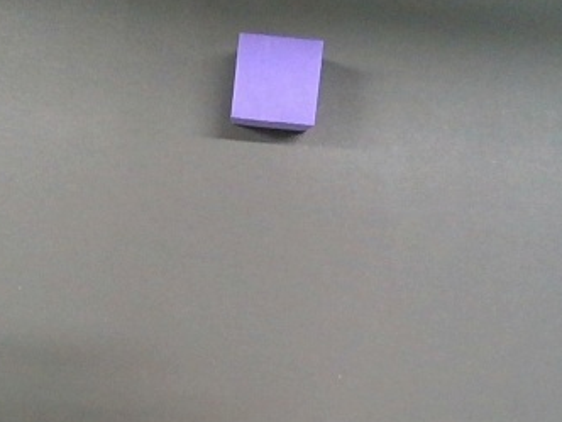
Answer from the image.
Tell me if the purple block is wider than 0.09 m. Answer: No.
What's the range from the camera to the purple block? Answer: 0.472 m.
